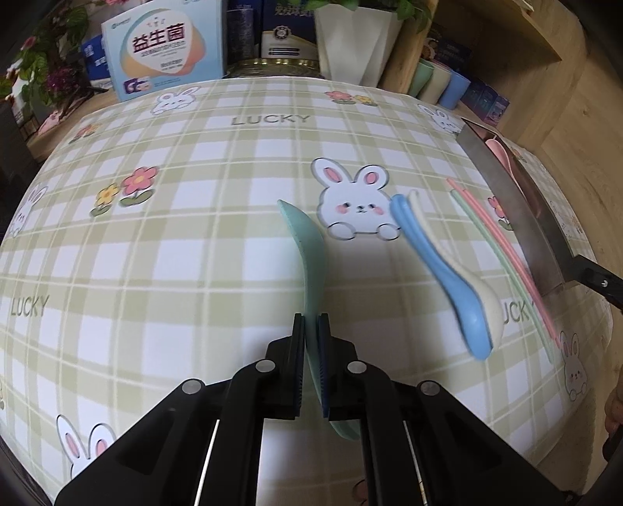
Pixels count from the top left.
Input: Is the cream spoon at pixel [487, 296] or point [242, 190] the nearer one?
Output: The cream spoon at pixel [487, 296], it seems.
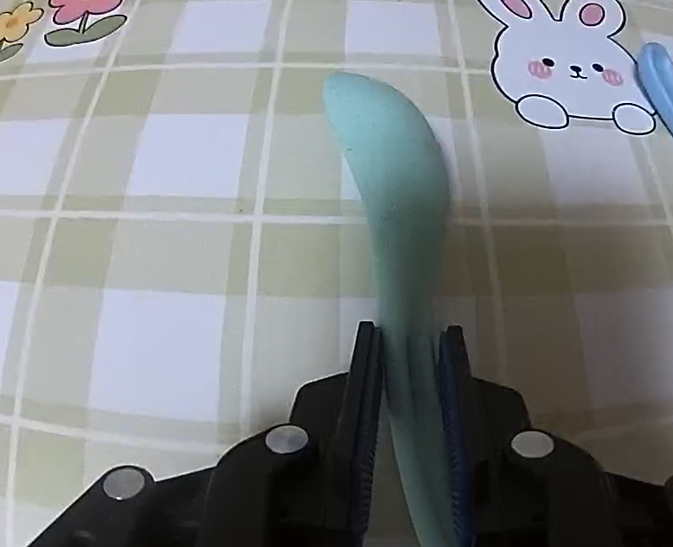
Input: Is point [336, 12] or point [464, 234] the nearer one?
Output: Point [464, 234], it seems.
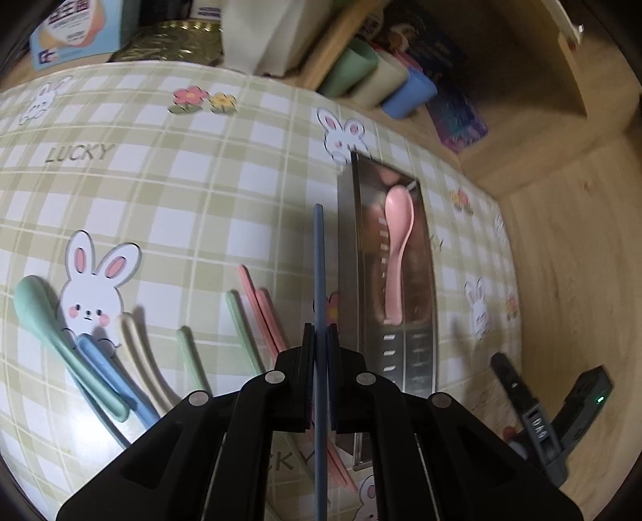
Input: Is the blue chopstick at pixel [319, 281] or the pink spoon at pixel [395, 249] the nearer one?
Output: The blue chopstick, it seems.
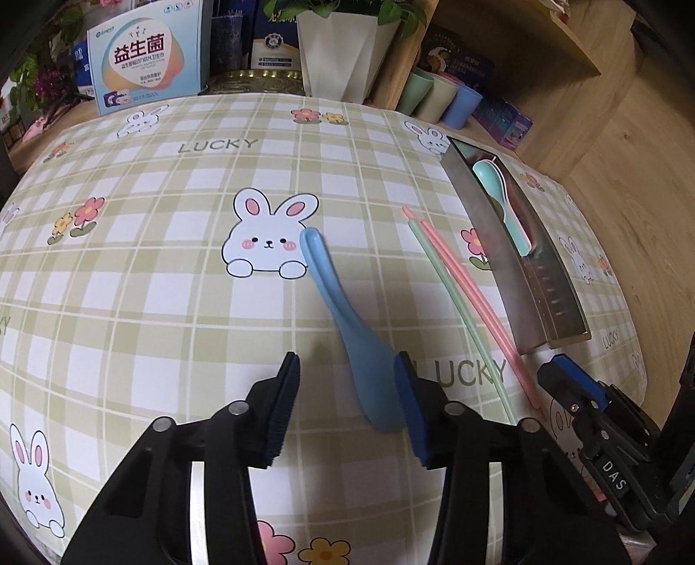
Input: Is the tray at pixel [495, 244] or the blue spoon at pixel [343, 313] the nearer one?
Output: The blue spoon, it seems.
